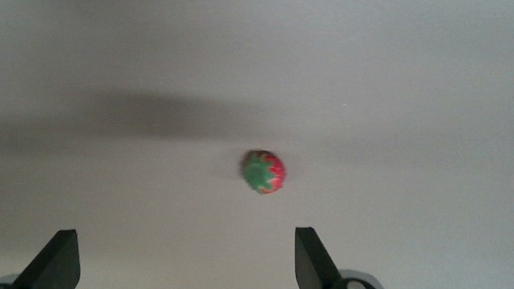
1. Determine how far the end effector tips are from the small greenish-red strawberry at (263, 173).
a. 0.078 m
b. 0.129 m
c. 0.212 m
b. 0.129 m
